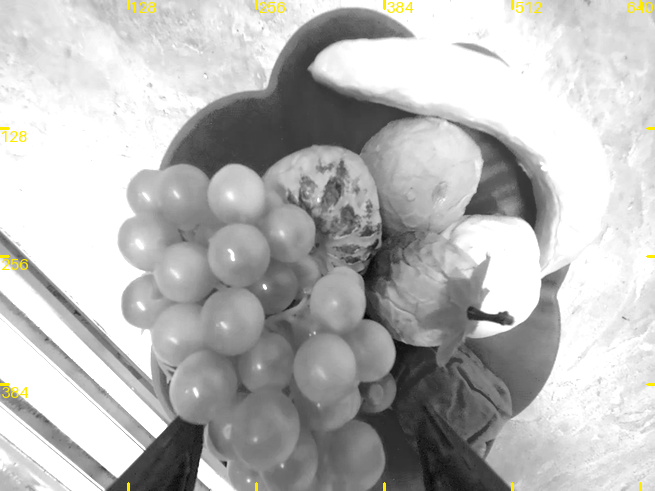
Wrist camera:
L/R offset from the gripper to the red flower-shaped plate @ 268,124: Left 2 cm
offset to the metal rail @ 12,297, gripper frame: Left 16 cm, up 1 cm, forward 6 cm
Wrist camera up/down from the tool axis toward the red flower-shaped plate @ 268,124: Up
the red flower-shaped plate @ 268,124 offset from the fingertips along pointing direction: 9 cm
